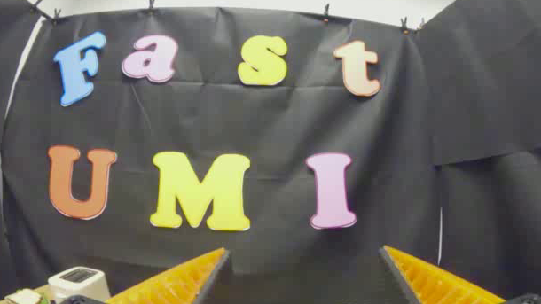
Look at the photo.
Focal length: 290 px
how far is pixel (x=417, y=2) from pixel (x=100, y=149) in real life
Reply in plain English.
They're about 2.194 m apart.
Compute the depth of pixel (x=490, y=263) in camera coordinates. Reply in plain English.
I'd say 0.656 m.
Tell me the distance between the camera and pixel (x=88, y=148). Reply in plain English.
I'd say 0.959 m.
In the actual world, pixel (x=358, y=93) is how far from pixel (x=490, y=263)? Reply in plain English.
~0.897 m
Camera distance of pixel (x=358, y=93)? Reply in plain English.
1.105 m, roughly.
How far is pixel (x=88, y=148) located from pixel (x=220, y=54)? Reply in plain English.
Estimated: 0.700 m.
